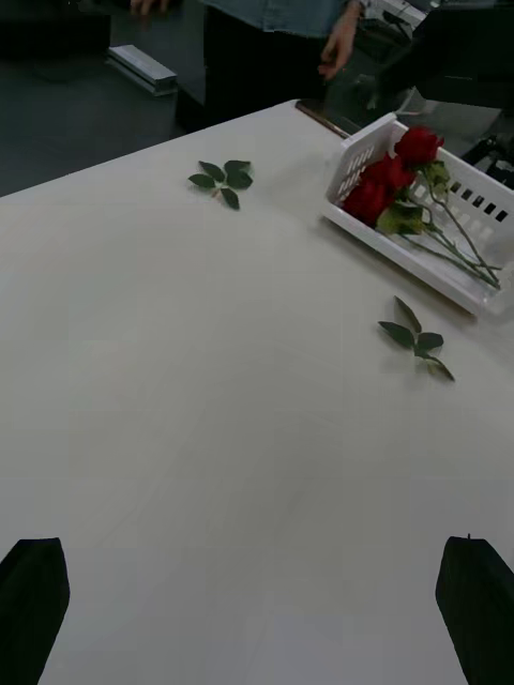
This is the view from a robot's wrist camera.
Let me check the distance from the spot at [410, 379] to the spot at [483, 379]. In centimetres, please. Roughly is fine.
approx 13 centimetres
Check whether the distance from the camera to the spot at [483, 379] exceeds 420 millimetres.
Yep
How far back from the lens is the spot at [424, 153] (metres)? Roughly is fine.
Depth: 0.73 metres.
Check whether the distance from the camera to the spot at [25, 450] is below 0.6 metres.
Yep
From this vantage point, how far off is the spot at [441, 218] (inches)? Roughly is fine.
Its depth is about 32 inches.
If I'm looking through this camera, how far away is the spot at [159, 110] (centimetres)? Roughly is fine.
Depth: 230 centimetres.
